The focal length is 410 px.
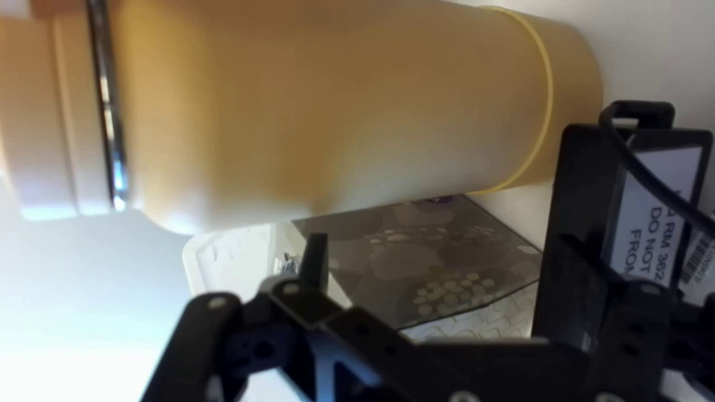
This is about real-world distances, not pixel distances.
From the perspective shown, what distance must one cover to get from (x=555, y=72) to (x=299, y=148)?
118 millimetres

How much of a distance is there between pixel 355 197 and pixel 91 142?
0.084 metres

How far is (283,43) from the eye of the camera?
112mm

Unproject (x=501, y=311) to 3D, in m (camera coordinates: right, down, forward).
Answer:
(0.071, 0.055, 0.206)

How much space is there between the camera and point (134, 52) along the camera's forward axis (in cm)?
9.6

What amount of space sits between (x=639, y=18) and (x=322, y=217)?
0.179 meters

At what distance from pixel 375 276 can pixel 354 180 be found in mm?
68

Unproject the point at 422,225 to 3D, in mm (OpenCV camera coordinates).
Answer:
(36, 14, 240)

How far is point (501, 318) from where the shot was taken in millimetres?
210

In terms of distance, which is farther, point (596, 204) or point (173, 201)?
point (596, 204)

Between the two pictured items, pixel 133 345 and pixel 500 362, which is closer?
pixel 500 362

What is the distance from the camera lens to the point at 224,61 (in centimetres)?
10.4

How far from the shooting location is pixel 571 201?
0.162m

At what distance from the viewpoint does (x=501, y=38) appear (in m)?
0.161

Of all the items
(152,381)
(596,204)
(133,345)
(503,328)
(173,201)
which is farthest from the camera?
(133,345)

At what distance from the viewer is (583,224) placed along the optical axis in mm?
157

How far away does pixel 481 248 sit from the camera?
230 mm
